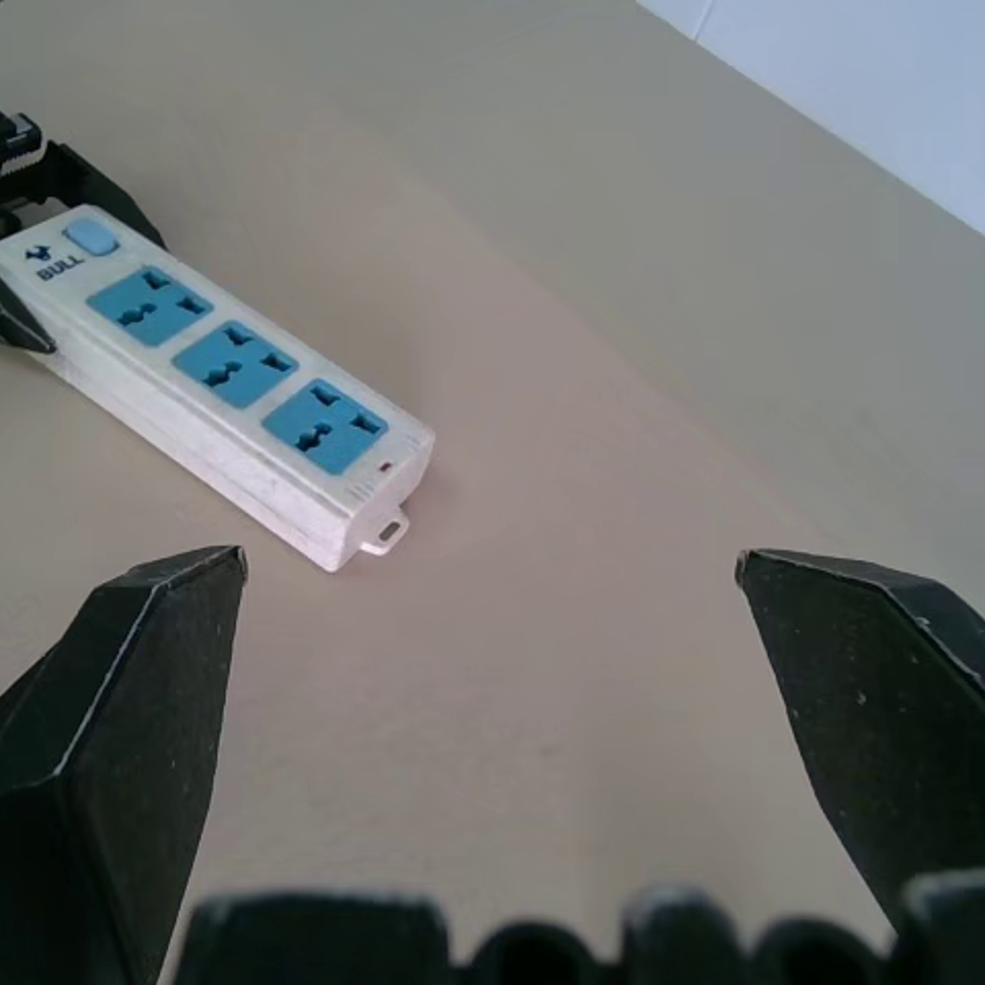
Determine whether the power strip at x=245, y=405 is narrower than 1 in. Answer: no
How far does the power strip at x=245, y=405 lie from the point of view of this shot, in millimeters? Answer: 277 mm
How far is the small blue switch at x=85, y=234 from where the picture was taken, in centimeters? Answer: 30.4 cm
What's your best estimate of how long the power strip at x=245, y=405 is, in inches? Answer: 7.1 in
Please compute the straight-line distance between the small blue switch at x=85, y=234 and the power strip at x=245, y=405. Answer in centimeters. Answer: 9.9 cm
